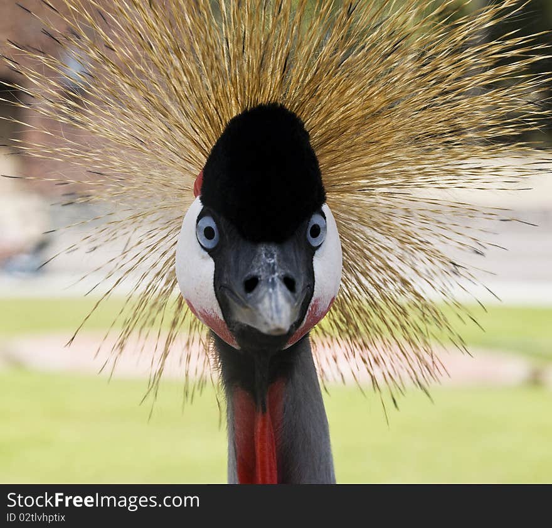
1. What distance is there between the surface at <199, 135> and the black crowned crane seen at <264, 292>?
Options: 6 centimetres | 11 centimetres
11 centimetres
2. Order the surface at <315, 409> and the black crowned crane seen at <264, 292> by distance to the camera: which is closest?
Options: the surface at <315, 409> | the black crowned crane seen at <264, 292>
the black crowned crane seen at <264, 292>
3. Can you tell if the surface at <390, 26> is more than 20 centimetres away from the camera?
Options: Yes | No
Yes
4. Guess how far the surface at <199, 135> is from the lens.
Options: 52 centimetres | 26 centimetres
52 centimetres
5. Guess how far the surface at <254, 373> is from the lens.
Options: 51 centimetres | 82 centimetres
51 centimetres
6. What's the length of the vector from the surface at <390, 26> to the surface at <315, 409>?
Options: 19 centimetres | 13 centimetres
19 centimetres
